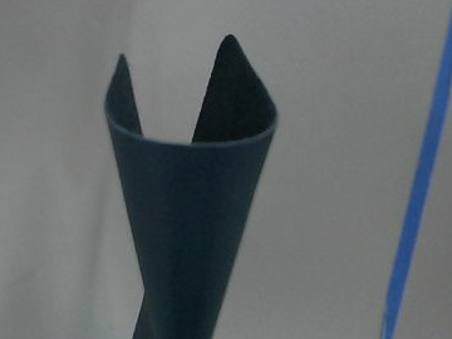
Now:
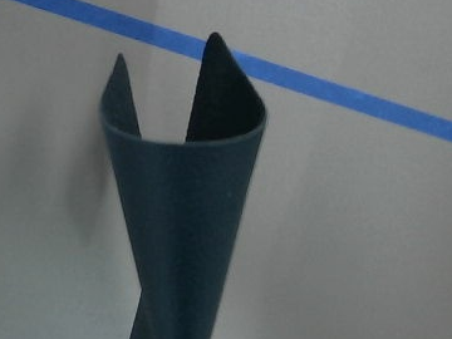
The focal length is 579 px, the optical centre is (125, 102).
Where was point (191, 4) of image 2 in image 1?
out of view
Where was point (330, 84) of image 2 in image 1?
out of view
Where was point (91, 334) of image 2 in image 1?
out of view
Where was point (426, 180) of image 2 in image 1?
out of view
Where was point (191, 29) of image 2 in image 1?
out of view
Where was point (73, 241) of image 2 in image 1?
out of view
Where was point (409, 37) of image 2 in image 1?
out of view
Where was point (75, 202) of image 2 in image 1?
out of view
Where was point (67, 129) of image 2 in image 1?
out of view
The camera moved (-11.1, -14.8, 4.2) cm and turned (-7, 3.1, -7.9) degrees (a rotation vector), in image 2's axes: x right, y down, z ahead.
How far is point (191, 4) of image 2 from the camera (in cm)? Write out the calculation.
In image 1: out of view, so can't triangulate
Depth ≈ 27.6 cm
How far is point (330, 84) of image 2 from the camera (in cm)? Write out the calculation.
In image 1: out of view, so can't triangulate
Depth ≈ 28.5 cm
